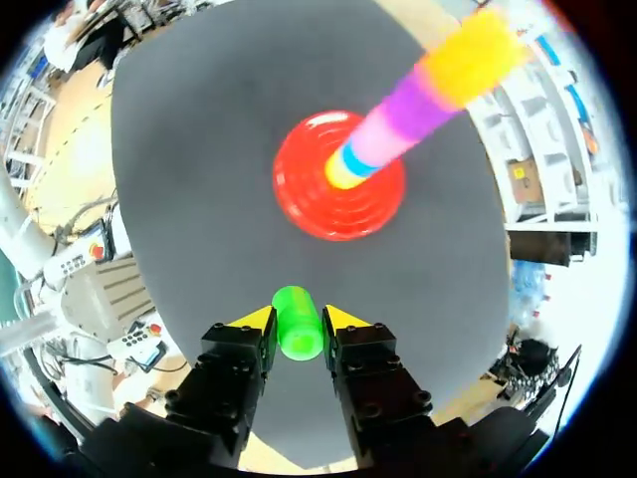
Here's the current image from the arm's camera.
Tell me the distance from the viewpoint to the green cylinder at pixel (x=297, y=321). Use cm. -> 10.1
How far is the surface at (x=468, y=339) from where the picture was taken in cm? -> 31.4
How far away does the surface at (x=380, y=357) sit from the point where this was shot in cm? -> 7.1
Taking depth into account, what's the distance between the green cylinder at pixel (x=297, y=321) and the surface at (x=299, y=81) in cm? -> 32.2
